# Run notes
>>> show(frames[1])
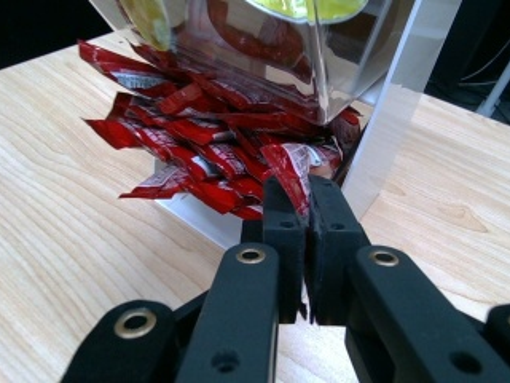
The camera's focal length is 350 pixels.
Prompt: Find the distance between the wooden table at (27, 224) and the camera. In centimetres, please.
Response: It's about 25.6 centimeters away.

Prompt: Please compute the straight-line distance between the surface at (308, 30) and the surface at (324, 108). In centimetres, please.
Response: Just about 3.2 centimeters.

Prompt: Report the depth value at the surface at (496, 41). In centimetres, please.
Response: About 150.2 centimeters.

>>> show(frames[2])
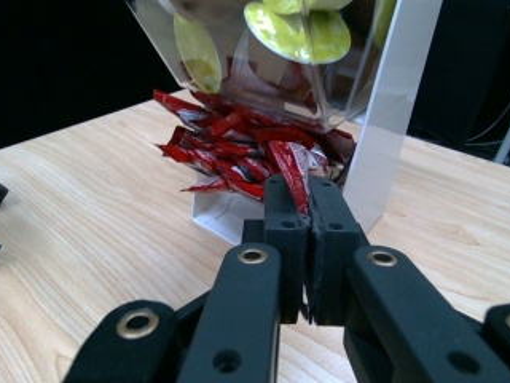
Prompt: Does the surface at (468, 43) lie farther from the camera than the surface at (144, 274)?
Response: Yep

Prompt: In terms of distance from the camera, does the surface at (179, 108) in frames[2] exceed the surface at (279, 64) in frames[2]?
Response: Yep

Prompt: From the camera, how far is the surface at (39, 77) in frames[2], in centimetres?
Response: About 84.0 centimeters from the camera.

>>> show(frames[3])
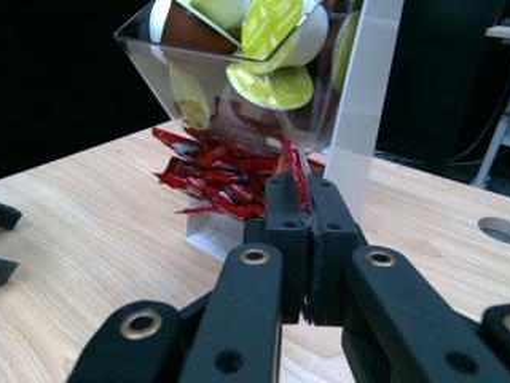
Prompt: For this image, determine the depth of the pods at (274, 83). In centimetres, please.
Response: 19.7 centimeters, roughly.

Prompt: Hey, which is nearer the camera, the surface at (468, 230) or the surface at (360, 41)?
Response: It's the surface at (360, 41).

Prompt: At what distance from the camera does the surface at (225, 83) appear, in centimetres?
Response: Estimated at 20.4 centimeters.

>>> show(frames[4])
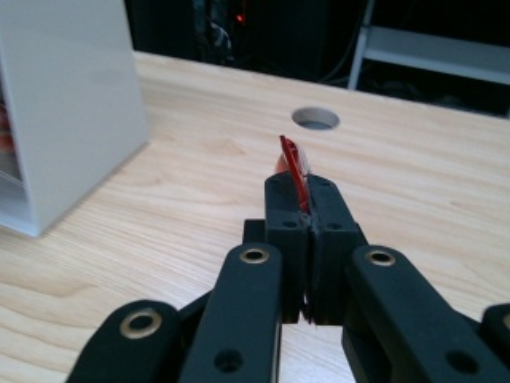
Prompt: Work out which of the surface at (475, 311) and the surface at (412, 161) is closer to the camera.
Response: I'd say the surface at (475, 311).

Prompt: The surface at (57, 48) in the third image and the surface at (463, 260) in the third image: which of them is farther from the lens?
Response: The surface at (57, 48) in the third image is deeper.

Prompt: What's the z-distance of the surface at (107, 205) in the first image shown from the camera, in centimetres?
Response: Around 27.0 centimeters.

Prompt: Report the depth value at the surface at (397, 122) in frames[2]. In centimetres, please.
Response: Somewhere near 25.4 centimeters.

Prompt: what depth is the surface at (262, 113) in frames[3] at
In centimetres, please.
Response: Approximately 20.9 centimeters.

